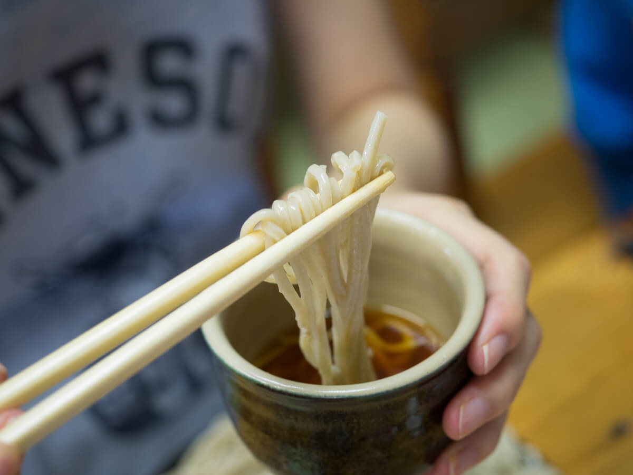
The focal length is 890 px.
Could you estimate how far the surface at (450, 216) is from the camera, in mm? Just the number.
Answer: 328
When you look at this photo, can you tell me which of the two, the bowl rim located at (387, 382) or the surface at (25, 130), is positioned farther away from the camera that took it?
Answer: surface at (25, 130)
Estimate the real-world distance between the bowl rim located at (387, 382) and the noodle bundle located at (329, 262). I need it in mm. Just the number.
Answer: 47
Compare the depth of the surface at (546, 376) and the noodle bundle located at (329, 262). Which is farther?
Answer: surface at (546, 376)
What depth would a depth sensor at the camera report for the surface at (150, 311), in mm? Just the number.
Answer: 238
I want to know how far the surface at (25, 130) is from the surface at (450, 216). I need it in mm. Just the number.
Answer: 211
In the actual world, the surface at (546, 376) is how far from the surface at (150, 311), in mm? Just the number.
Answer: 231
